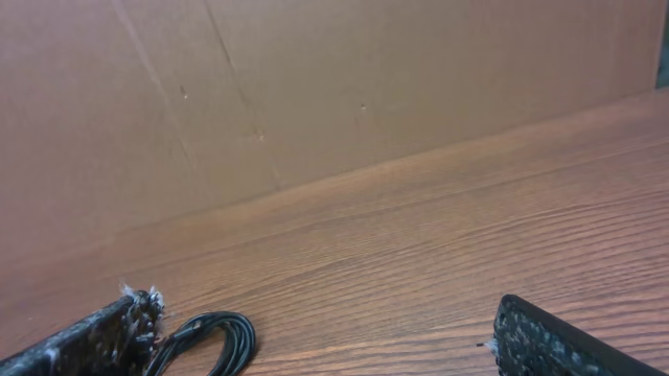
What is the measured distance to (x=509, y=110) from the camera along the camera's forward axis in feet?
1.912

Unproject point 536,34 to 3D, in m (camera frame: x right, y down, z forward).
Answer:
(0.325, -0.239, 0.531)

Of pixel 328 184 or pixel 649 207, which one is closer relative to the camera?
pixel 649 207

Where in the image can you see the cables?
(210, 343)

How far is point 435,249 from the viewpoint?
14.96 inches

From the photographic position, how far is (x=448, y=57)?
55.0cm

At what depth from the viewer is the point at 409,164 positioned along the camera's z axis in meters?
0.586

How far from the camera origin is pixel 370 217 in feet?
1.567

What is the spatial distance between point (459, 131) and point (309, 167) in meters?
0.278

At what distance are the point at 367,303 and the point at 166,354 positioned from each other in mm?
213

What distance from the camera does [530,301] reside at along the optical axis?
0.936ft

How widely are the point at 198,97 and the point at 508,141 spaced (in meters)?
0.531

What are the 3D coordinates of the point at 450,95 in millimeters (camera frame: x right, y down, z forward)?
(202, -155, 576)

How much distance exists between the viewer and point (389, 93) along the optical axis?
1.897ft

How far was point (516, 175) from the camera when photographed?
457 millimetres

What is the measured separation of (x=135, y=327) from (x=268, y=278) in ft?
1.151

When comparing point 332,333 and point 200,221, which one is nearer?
point 332,333

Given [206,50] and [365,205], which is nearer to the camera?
[365,205]
